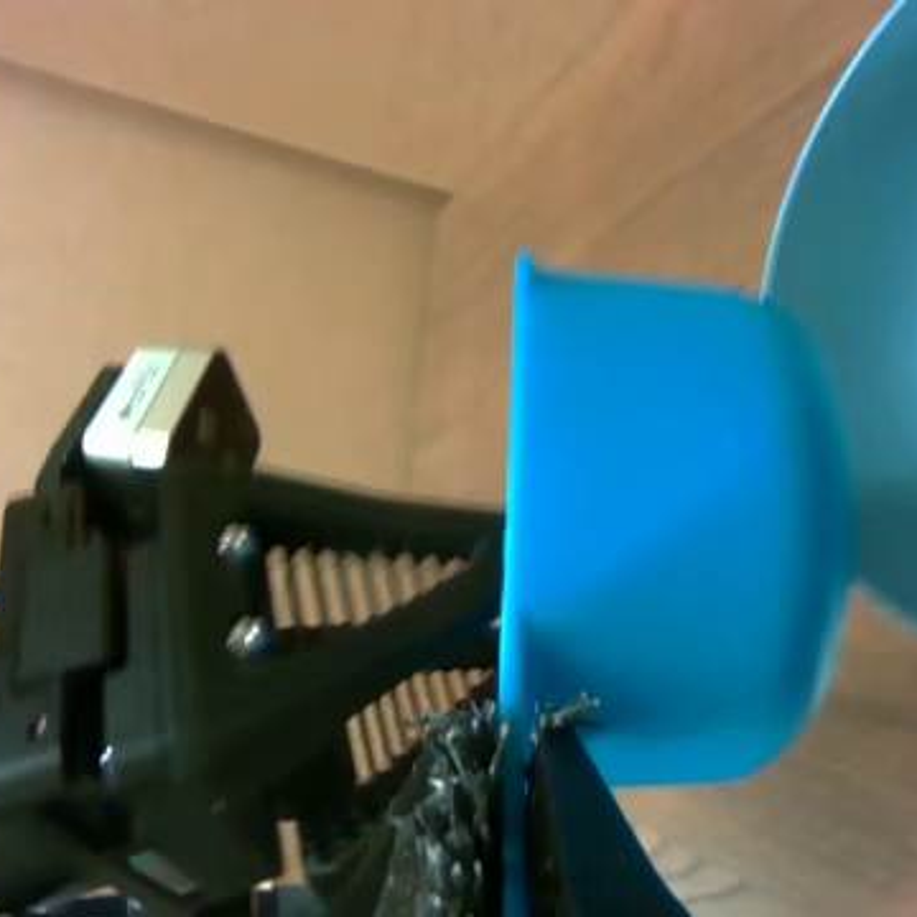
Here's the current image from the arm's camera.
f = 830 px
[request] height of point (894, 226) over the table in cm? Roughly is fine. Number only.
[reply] 7
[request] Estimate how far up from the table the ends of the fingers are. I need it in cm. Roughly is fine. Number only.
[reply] 22
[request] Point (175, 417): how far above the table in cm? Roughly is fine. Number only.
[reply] 26
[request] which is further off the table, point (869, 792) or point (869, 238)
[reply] point (869, 238)
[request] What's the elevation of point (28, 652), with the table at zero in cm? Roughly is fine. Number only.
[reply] 27
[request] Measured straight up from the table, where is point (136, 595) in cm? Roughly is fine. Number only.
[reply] 26
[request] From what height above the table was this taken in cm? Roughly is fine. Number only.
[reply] 26
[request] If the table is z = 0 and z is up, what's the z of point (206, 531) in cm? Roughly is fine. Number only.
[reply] 25
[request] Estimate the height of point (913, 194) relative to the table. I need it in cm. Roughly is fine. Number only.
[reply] 7
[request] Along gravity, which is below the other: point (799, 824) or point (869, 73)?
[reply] point (799, 824)
